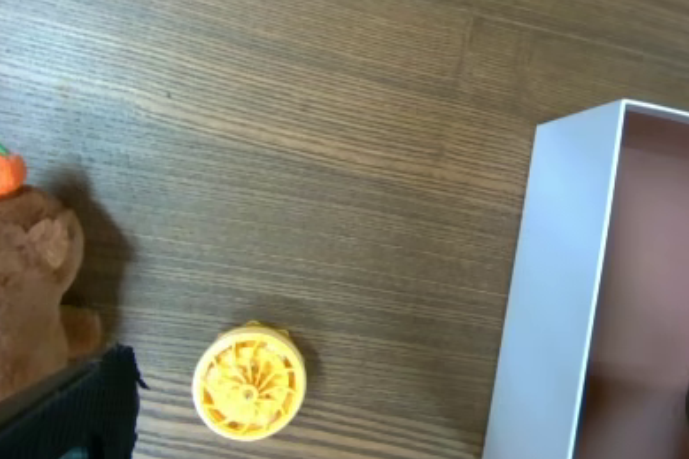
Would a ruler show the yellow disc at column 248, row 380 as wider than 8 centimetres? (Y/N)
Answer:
N.
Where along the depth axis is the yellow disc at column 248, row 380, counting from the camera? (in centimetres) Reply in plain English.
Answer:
Depth: 26.6 centimetres.
